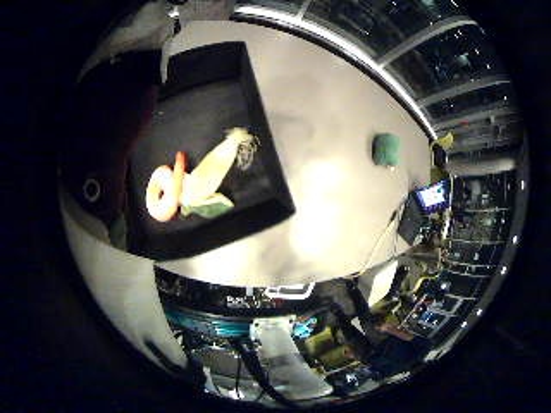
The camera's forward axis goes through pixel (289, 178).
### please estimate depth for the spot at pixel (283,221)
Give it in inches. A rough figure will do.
8

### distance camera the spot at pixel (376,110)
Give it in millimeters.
511

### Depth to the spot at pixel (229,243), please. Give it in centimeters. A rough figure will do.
16

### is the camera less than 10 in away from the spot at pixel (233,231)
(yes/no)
Yes.

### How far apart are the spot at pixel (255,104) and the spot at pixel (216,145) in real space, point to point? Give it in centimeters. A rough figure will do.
14

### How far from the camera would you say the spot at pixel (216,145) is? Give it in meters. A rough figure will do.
0.28

